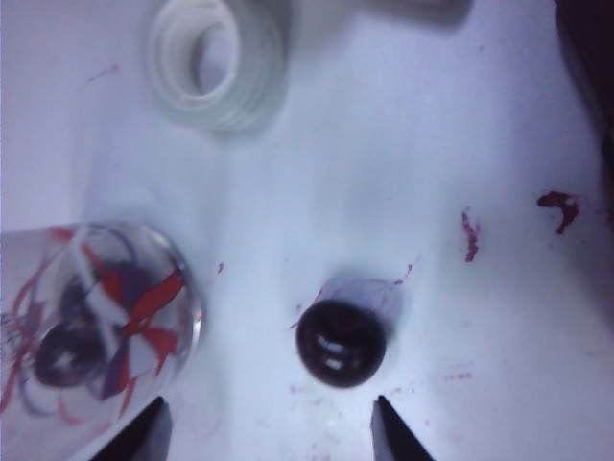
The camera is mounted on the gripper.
What gripper opening do I need for the cherry at pixel <340, 342>?
Answer: 2.7 cm.
